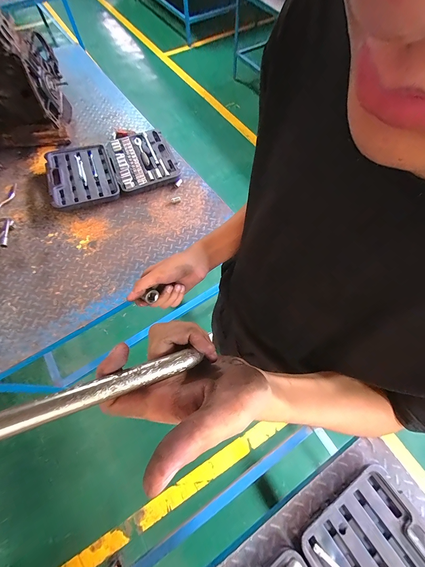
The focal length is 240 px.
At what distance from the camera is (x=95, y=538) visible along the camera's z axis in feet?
3.670

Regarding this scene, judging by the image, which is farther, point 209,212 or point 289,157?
point 209,212

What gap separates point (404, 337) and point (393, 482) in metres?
0.706

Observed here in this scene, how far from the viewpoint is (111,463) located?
124.3 cm

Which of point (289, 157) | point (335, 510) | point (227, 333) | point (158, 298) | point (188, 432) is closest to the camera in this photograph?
point (188, 432)

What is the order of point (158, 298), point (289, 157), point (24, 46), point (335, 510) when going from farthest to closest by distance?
point (24, 46) > point (335, 510) > point (158, 298) > point (289, 157)

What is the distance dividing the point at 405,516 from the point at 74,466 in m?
1.412

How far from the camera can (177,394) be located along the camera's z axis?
16.2 cm

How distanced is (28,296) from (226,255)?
2.751ft

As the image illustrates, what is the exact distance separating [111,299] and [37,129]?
118.7 cm

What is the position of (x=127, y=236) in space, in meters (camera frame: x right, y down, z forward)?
(-0.357, -0.198, 1.007)

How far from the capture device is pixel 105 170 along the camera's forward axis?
117.1cm

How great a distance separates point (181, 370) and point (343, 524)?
75.3 cm

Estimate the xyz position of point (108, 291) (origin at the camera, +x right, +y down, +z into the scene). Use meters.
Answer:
(-0.388, 0.031, 0.891)

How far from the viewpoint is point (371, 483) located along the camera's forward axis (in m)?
0.623

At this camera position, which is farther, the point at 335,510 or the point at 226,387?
the point at 335,510

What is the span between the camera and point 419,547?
1.911 feet

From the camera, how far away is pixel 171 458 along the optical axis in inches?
4.64

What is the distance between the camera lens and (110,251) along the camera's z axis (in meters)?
0.984

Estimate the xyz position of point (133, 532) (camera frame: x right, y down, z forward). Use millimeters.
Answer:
(-368, 1154, 1111)

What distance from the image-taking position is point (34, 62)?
3.936ft

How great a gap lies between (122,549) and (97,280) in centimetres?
122.2

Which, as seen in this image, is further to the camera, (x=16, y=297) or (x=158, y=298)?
(x=16, y=297)
